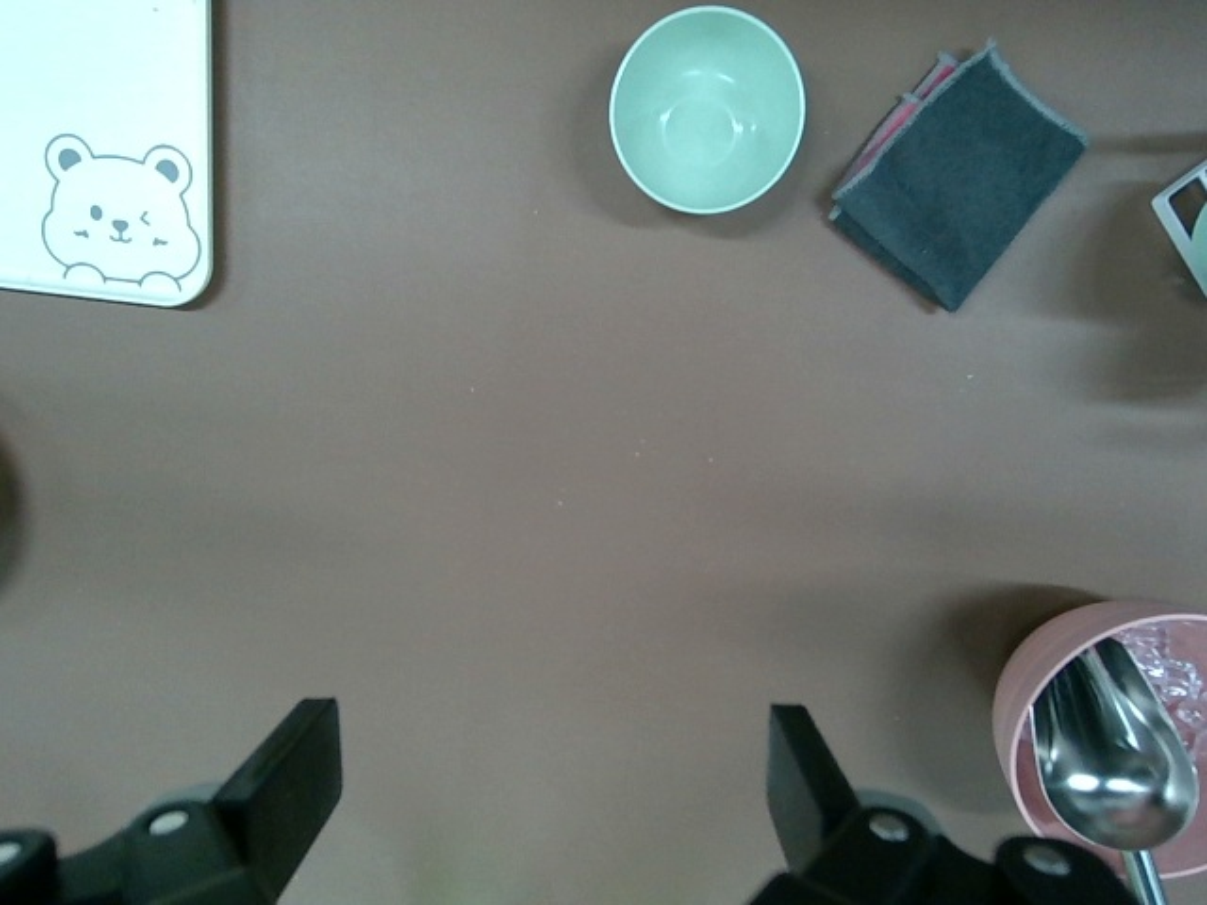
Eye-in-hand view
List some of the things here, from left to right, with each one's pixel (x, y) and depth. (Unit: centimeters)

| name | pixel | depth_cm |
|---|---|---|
| white bear cutting board | [106, 125] | 50.9 |
| mint green bowl | [708, 106] | 48.2 |
| dark green cloth | [953, 189] | 48.5 |
| pink cup | [1045, 651] | 49.0 |
| metal spoon | [1113, 764] | 51.7 |

